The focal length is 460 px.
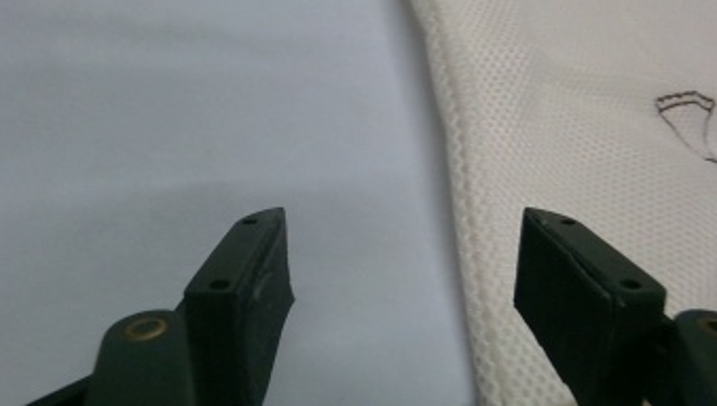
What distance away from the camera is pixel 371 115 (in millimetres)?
188

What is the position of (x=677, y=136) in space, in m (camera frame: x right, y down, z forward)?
(0.199, -0.041, 0.284)

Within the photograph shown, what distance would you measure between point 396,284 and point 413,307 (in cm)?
1.0

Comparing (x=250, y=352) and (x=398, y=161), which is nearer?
(x=250, y=352)

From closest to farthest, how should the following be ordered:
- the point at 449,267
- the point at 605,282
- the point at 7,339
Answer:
the point at 605,282, the point at 7,339, the point at 449,267

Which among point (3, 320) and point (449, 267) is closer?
point (3, 320)

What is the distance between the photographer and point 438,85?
0.694ft

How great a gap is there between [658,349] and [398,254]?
0.340 feet

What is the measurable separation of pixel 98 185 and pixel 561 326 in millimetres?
127

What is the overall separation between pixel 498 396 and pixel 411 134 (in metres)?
0.105

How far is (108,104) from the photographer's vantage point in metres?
0.144

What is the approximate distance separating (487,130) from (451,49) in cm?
4.5

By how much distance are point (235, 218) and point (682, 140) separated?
0.919 feet

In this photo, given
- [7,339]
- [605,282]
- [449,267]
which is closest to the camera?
[605,282]

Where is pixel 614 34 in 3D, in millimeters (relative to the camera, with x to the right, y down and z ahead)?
(167, -109, 299)

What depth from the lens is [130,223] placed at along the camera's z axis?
13.3 cm

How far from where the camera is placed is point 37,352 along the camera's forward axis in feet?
0.369

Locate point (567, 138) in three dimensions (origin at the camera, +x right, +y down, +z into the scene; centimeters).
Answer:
(10.9, -3.3, 23.9)

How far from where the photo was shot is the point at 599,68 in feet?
0.913

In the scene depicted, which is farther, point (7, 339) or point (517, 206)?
point (517, 206)

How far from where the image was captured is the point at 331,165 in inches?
6.69

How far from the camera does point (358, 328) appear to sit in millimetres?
150

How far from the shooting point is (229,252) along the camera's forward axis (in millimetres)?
82
